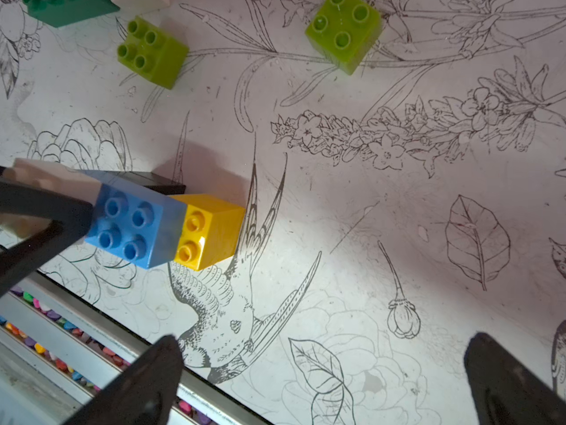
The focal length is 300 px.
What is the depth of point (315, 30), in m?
0.167
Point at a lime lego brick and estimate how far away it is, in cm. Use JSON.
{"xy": [343, 31], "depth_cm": 16.4}
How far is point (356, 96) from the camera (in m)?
0.186
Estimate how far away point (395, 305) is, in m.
0.179
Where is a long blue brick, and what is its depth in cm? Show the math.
Pixel: (136, 227)
Edges: (112, 253), (140, 186)
Size in the image = sqrt((140 - 112)**2 + (253 - 186)**2) = 73 px
True size ~ 3.5 cm
Distance from the camera = focal length * true size / size in the image = 300 * 3.5 / 73 = 14.4 cm
